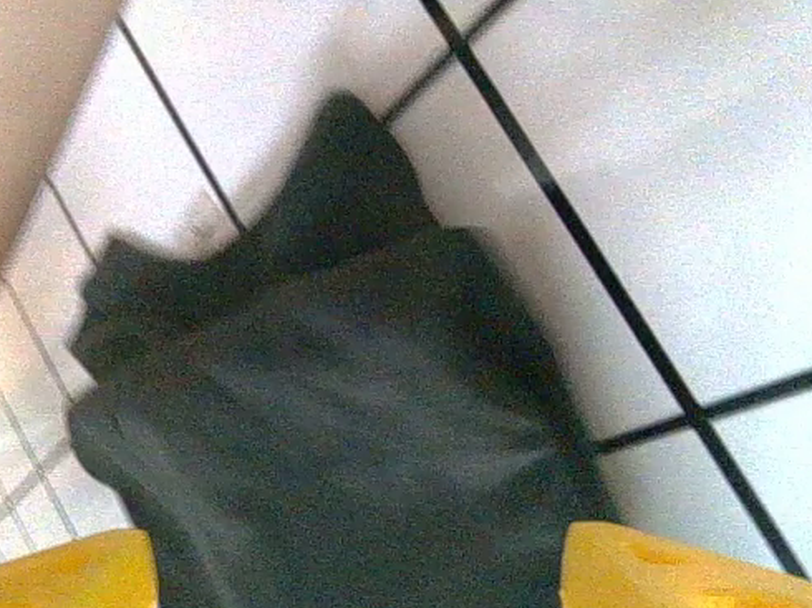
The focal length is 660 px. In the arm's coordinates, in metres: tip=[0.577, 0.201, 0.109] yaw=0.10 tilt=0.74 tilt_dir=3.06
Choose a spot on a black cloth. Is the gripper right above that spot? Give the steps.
Black cloth: at (403, 572)
Going straight down, the gripper lands at: (602, 366)
Offset right in the image ≈ -0.046 m
Offset up in the image ≈ -0.074 m
Image right, in the arm's axes = (cos(yaw), sin(yaw)) = (cos(0.10), sin(0.10)) = (0.995, 0.100)
Image up, in the arm's axes = (-sin(yaw), cos(yaw)) = (-0.100, 0.995)
Move = offset right × image right + offset up × image up = -0.046 × (0.995, 0.100) + (-0.074) × (-0.100, 0.995) = (-0.038, -0.078) m
New position = tip + move = (0.577, 0.201) + (-0.038, -0.078) = (0.539, 0.123) m
Distance to move = √((-0.038)² + (-0.078)²) = 0.087 m
Lined up (within 0.02 m)? 0.087 ≥ 0.02, so no
